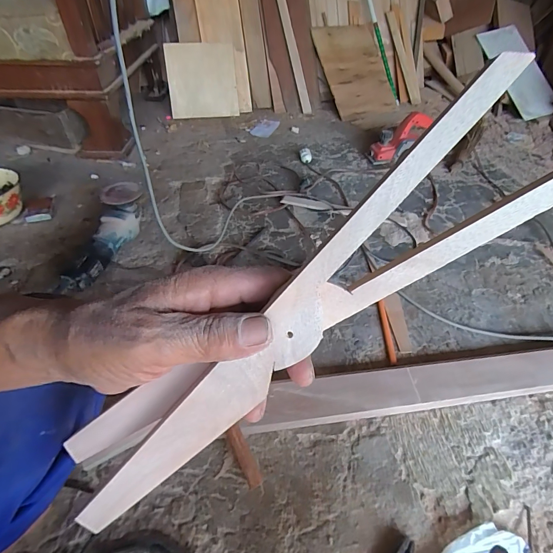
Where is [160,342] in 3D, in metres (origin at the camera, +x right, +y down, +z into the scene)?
(-0.055, 0.031, 0.186)

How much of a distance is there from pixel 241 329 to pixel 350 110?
1442mm

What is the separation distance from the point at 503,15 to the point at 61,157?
76.77 inches

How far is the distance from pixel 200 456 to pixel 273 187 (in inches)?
28.40

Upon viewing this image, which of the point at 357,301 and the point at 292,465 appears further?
the point at 292,465

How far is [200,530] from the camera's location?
19.65 inches

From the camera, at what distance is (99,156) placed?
1.143m

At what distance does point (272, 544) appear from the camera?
0.484 m

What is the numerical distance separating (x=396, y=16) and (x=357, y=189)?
1.069 m

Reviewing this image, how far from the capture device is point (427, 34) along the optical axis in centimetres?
153.8

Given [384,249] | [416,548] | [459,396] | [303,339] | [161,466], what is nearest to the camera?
[303,339]

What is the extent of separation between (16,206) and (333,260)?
1006 mm

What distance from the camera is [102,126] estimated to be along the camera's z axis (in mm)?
1112

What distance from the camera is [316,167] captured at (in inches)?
44.61

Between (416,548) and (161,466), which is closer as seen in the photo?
(161,466)

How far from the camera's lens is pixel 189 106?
1.442 metres

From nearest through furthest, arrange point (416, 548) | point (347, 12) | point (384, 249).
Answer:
point (416, 548), point (384, 249), point (347, 12)

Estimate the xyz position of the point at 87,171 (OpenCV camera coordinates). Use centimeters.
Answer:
(-56.3, -32.5, 110.5)

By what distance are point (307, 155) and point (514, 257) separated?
0.672 m

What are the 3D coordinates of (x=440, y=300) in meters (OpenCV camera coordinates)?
(0.348, 0.048, 0.730)

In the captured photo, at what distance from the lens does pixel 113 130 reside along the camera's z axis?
1.133 m

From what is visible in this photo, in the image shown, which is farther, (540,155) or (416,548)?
(540,155)

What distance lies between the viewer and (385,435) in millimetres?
558
